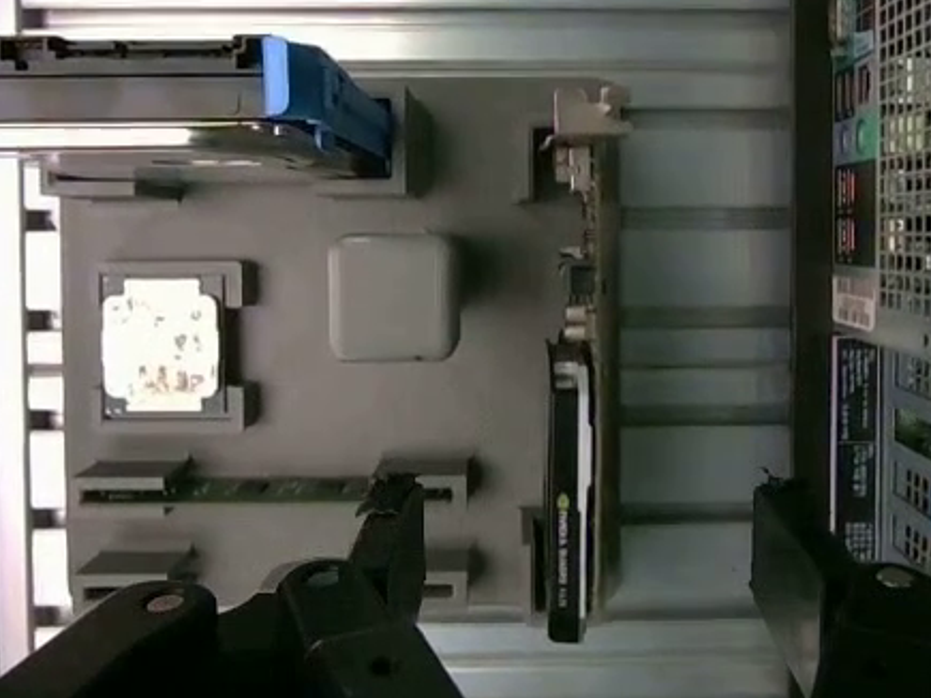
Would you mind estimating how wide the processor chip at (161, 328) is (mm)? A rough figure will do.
44

